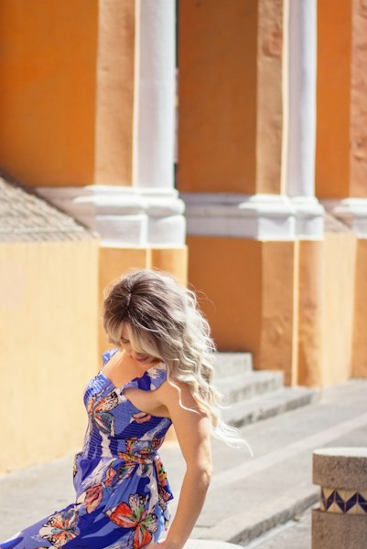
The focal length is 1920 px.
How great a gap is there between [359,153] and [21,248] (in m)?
10.8

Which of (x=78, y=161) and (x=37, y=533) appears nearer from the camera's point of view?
(x=37, y=533)

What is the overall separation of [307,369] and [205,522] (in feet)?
29.0

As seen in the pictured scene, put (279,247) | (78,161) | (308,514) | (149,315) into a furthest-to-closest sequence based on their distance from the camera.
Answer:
(279,247) → (78,161) → (308,514) → (149,315)

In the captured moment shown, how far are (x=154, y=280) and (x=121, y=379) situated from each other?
337 mm

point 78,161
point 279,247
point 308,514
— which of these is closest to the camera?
point 308,514

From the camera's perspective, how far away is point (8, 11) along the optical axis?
15322 millimetres

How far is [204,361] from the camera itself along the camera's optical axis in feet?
20.3

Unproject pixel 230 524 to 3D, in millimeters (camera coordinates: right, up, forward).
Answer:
(272, -1464, 11223)

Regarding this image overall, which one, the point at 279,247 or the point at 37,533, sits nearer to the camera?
the point at 37,533

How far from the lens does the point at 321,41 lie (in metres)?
23.2

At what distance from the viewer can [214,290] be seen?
771 inches

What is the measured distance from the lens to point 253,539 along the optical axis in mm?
11361

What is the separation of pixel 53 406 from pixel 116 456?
25.5ft

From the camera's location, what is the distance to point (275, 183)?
19.9 metres

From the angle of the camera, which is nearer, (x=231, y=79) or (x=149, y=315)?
(x=149, y=315)

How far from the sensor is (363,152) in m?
23.5

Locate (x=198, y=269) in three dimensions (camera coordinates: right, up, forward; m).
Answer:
(0.15, 0.06, 19.75)

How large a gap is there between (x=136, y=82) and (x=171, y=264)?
151cm

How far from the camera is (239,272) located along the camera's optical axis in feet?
63.9

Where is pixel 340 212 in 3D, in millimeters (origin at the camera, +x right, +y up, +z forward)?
(1894, 749, 23253)

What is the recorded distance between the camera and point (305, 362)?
20.1m

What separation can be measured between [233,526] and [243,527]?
59 millimetres
